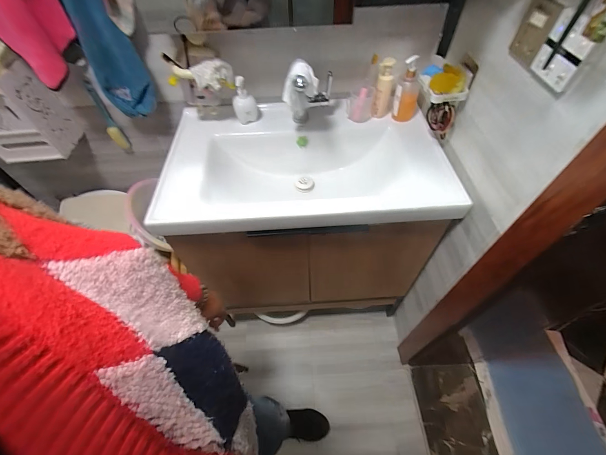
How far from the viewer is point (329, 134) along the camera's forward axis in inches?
37.46

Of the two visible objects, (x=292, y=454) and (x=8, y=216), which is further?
(x=292, y=454)

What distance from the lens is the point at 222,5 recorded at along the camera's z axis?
121.3 centimetres

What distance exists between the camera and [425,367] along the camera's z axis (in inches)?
48.29

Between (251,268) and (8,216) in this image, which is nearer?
(8,216)

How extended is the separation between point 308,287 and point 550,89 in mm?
840

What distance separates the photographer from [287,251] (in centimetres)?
85.3

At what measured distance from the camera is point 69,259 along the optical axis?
220 millimetres

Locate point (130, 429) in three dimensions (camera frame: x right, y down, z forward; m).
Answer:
(-0.114, 0.134, 0.186)

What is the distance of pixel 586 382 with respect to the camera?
1.207 m

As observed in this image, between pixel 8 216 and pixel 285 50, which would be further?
pixel 285 50

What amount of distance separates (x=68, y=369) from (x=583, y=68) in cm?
67.9

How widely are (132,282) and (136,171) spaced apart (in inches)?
44.99

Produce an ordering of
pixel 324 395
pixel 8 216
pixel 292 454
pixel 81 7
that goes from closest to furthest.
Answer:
pixel 8 216 → pixel 81 7 → pixel 292 454 → pixel 324 395

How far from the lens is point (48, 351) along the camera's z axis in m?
0.173

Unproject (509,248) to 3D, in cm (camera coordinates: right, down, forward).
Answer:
(40.6, 4.1, 55.5)

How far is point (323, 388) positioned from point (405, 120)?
1.119 m

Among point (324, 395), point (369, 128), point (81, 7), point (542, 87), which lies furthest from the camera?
point (324, 395)

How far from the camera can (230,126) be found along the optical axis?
93.0cm

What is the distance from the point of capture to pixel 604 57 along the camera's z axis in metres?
0.387

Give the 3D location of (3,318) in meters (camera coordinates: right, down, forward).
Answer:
(-0.175, 0.053, 0.164)

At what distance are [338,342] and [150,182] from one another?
107.5cm

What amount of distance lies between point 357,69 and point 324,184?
38.5 cm
